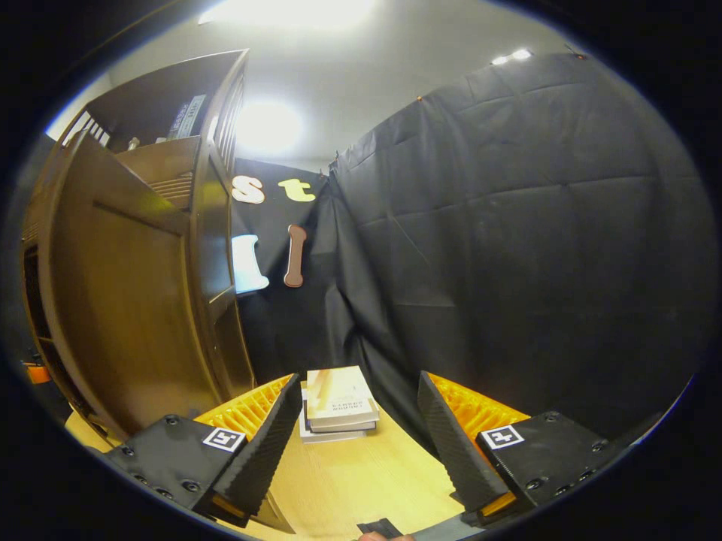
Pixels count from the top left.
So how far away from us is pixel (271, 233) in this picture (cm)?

about 102.6 cm

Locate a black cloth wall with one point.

(523, 248)

